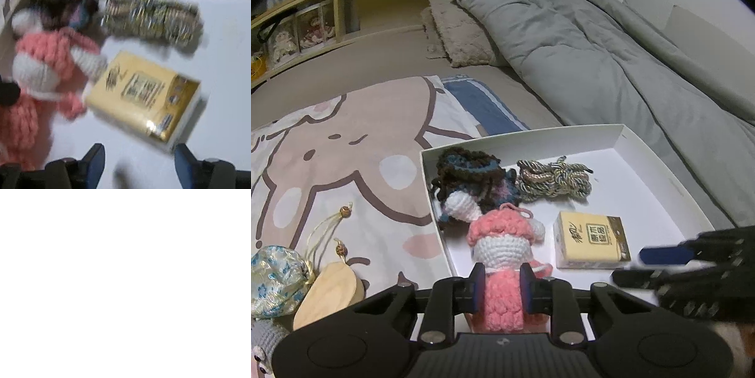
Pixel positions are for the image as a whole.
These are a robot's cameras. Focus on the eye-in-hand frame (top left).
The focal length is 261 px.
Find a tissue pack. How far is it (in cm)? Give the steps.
Position in the image: (143, 95)
Edge pixels: (126, 128), (160, 66)
Span in the image = √((160 − 126)² + (128 − 66)²) = 71 px
Physical span ≈ 5.4 cm
Depth = focal length × physical span ÷ span in the image = 261 × 5.4 ÷ 71 = 19.9 cm
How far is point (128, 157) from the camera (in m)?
0.19
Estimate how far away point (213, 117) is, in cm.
20.0
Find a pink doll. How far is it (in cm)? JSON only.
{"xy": [38, 73], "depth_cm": 19.4}
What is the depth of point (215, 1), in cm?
26.5
